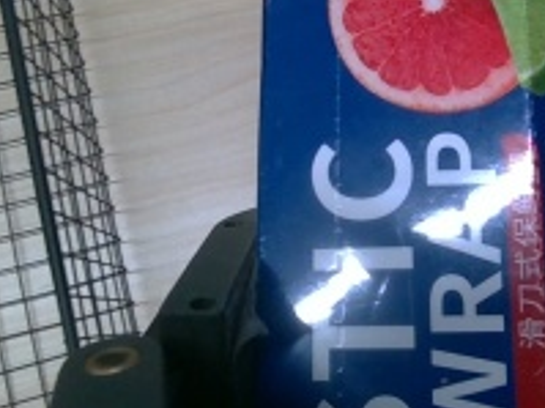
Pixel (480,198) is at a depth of 7.9 centimeters.
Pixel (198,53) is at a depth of 26.9 centimeters.
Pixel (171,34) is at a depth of 27.1 centimeters.
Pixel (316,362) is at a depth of 7.9 centimeters.
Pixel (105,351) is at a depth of 7.2 centimeters.
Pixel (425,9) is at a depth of 8.5 centimeters.
